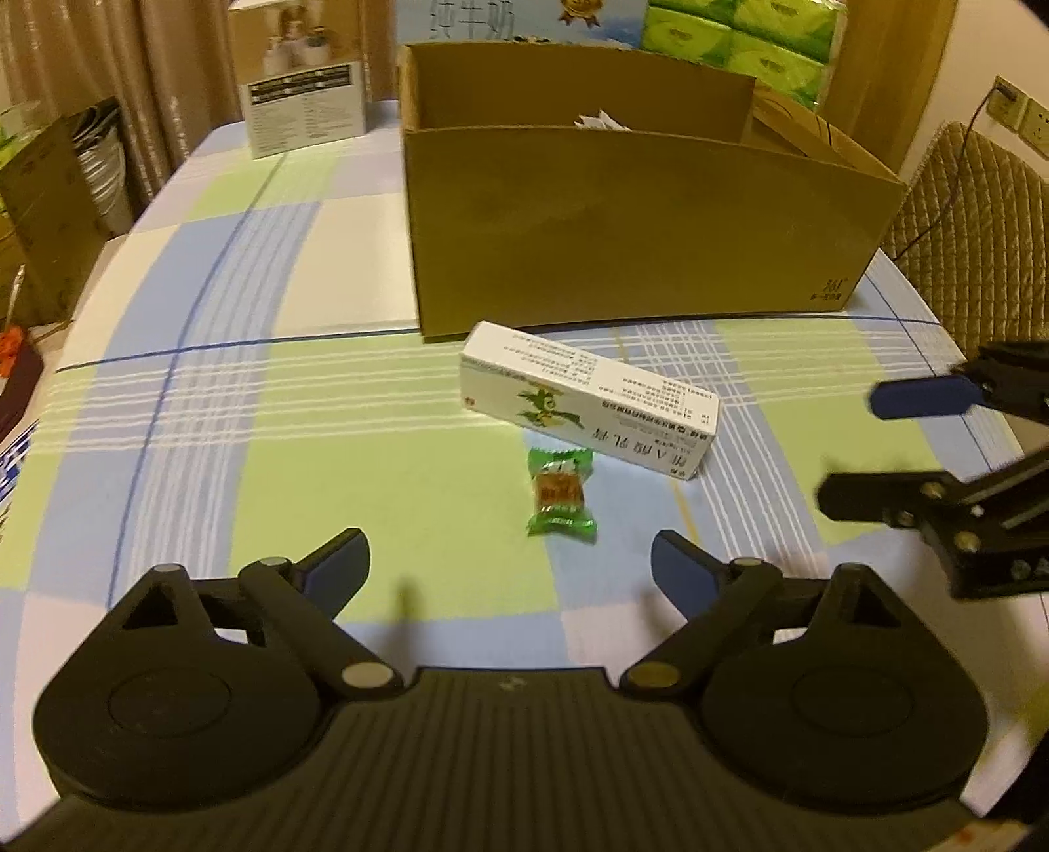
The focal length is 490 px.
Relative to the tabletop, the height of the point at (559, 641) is 0.0 cm.
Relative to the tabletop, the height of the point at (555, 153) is 11.5 cm.
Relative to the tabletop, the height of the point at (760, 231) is 7.5 cm.
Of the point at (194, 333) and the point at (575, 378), the point at (575, 378) is higher.
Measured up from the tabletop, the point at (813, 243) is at 6.9 cm.
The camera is 20.4 cm above the tabletop.
